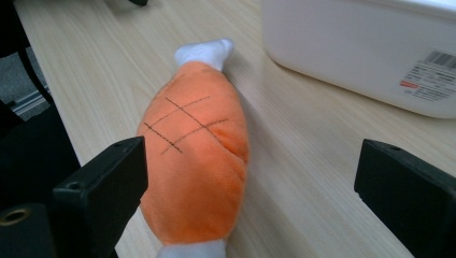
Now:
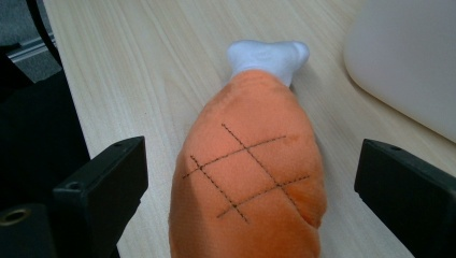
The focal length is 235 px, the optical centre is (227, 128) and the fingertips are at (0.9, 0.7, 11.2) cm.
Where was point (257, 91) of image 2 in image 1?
[190, 73]
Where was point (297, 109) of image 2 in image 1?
[221, 80]
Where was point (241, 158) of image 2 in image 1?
[177, 114]
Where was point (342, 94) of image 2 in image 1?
[270, 73]
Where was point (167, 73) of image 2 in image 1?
[133, 82]
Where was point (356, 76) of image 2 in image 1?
[277, 58]
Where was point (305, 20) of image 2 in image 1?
[237, 26]
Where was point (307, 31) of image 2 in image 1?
[239, 34]
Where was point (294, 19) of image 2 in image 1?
[228, 27]
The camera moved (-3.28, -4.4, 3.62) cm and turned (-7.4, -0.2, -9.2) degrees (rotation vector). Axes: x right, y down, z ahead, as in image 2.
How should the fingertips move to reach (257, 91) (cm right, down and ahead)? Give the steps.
Match in image 1: (190, 73)
Lens distortion: small
Corrected for the turn = (190, 73) rotated by (7.4, 0.2, 9.2) degrees = (201, 34)
Disparity in y = 34 - 91 = -57 px
Pixels from centre = 34 - 128 = -94 px
Depth = (focal length × move down - pixels from centre × move ahead) / disparity = (235 × (-4.4) - (-94) × 3.62) / (-57) = (-1034 - (-340.28)) / (-57) = -693.72 / (-57) = 12.2 cm
Right of the camera = (x - centre x) × depth / focal length = (257 - 227) × 12.2 / 235 = 1.6 cm
Down from the camera = (y - centre y) × depth / focal length = (91 - 128) × 12.2 / 235 = -1.9 cm
From the fingertips = (right, down, depth) - fingertips = (1.6, -1.9, 12.2) - (0.9, 0.7, 11.2) = (0.7, -2.6, 1.0) cm
Between the fingers? no
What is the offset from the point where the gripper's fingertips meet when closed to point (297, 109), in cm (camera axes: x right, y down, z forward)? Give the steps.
Match in image 1: (221, 80)
Lens distortion: small
Corrected for the turn = (221, 80) rotated by (7.4, 0.2, 9.2) degrees = (232, 47)
Disparity in x = 232 - 297 = -65 px
Pixels from centre = 232 - 227 = 5 px
Depth = (focal length × move right - pixels from centre × move ahead) / disparity = (235 × (-3.28) - 5 × 3.62) / (-65) = (-770.8 - 18.1) / (-65) = -788.9 / (-65) = 12.1 cm
Right of the camera = (x - centre x) × depth / focal length = (297 - 227) × 12.1 / 235 = 3.6 cm
Down from the camera = (y - centre y) × depth / focal length = (109 - 128) × 12.1 / 235 = -1.0 cm
From the fingertips = (right, down, depth) - fingertips = (3.6, -1.0, 12.1) - (0.9, 0.7, 11.2) = (2.7, -1.7, 0.9) cm
Between the fingers? maybe
